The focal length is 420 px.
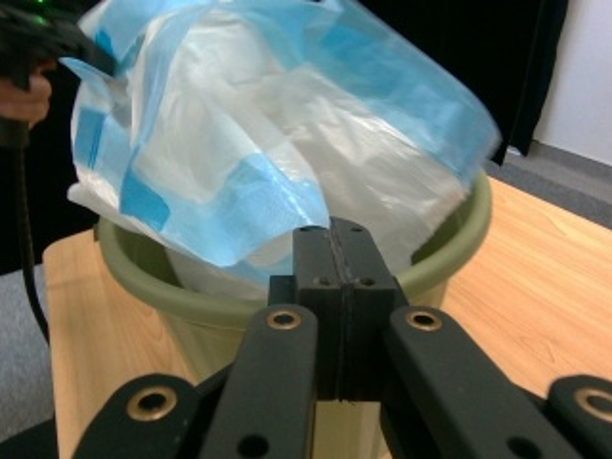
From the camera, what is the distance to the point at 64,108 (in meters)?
1.061

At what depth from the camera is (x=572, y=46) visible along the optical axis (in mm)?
1599

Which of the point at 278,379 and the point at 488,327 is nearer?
the point at 278,379

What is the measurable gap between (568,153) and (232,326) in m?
1.971

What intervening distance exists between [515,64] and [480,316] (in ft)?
4.143

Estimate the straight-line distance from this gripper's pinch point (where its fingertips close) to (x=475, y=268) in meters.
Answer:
0.388

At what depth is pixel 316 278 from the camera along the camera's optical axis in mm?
83

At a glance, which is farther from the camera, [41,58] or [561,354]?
[561,354]

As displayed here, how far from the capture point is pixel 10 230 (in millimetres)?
1173

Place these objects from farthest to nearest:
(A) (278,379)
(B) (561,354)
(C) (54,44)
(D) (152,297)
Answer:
(B) (561,354) → (C) (54,44) → (D) (152,297) → (A) (278,379)

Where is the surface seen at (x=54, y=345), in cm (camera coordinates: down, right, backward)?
(11.8, -25.5, -41.1)

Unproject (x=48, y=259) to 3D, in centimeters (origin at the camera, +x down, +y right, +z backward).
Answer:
(3.9, -34.0, -53.6)

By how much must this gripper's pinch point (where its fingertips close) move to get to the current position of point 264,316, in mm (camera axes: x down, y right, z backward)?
(8, -12, 42)

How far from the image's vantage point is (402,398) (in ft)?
0.229

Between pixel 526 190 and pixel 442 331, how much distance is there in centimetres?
185.7

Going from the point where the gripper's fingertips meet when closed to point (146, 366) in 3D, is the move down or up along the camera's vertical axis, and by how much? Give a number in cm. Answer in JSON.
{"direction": "down", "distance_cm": 12.1}

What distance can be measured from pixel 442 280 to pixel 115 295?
40.1 centimetres

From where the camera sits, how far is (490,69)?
143.3cm

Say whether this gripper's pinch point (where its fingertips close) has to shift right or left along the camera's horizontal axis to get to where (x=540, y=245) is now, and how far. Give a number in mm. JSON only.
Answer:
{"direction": "right", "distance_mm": 261}

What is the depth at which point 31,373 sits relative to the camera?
117.2cm

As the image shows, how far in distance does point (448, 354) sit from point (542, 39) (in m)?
1.877

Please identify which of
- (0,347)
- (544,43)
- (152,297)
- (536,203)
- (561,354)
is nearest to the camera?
(152,297)

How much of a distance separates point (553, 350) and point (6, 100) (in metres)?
0.478

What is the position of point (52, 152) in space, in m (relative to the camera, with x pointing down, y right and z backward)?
(-0.202, -0.661, -1.057)

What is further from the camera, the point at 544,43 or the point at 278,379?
the point at 544,43

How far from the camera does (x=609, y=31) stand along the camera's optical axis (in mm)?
1486

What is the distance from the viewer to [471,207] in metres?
0.210
